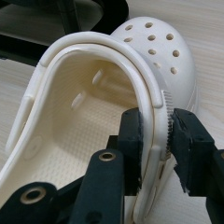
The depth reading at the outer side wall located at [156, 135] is 3.7 in.
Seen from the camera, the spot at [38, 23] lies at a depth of 13.0 in.
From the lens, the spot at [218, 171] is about 2.4 in away.
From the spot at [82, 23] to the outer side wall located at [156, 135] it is 11.1 in.
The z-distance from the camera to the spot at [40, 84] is 5.0 in.
